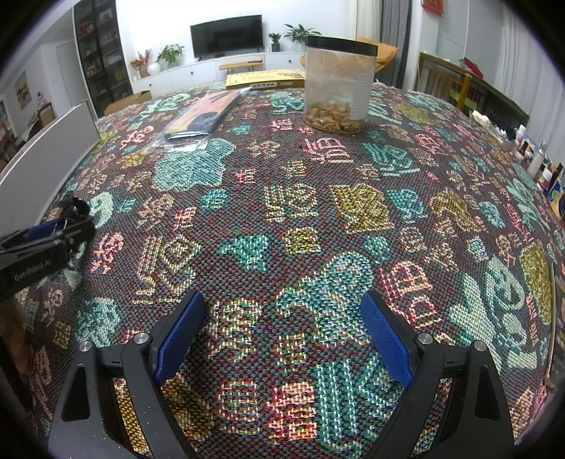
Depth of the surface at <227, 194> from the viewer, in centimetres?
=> 17.2 centimetres.
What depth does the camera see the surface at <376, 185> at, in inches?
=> 6.9 inches.
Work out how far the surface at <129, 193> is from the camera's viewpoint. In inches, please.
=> 7.2 inches.
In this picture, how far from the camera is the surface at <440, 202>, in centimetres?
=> 15.9 centimetres.
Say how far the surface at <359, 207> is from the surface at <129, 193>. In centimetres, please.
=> 21.8 centimetres.
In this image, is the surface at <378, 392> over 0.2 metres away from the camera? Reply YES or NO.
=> NO.
